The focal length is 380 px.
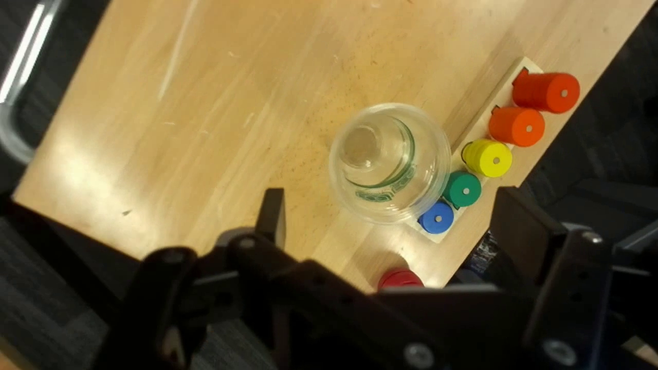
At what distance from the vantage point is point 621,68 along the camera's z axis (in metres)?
1.534

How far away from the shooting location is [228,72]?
36.6cm

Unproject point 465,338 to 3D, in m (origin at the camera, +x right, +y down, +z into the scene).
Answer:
(0.029, 0.034, 0.081)

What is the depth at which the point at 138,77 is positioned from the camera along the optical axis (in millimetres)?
356

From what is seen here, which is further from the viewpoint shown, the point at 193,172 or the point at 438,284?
the point at 438,284

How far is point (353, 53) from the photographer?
1.241 feet

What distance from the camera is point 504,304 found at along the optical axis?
0.091 metres

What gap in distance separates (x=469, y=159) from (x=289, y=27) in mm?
230

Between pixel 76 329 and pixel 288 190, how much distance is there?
1.357m

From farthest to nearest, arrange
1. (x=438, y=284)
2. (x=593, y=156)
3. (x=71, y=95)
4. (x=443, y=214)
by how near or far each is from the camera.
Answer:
(x=593, y=156), (x=438, y=284), (x=443, y=214), (x=71, y=95)

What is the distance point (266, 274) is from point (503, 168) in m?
0.351

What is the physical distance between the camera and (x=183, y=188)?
1.275ft

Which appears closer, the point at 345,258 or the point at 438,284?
the point at 345,258

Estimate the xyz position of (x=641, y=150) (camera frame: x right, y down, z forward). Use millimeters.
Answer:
(1352, -132, 1640)

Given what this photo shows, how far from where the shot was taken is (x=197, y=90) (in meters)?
0.366

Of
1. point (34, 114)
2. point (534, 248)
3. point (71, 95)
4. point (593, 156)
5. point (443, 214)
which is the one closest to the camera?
point (534, 248)

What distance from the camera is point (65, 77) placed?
1.126 metres

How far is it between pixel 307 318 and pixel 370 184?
31.2 centimetres

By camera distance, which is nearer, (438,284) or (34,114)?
(438,284)

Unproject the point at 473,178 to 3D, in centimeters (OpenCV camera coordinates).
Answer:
(14.9, -0.2, 39.7)

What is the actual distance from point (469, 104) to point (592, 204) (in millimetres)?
1371

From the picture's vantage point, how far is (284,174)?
1.315ft

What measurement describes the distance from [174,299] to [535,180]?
1765mm
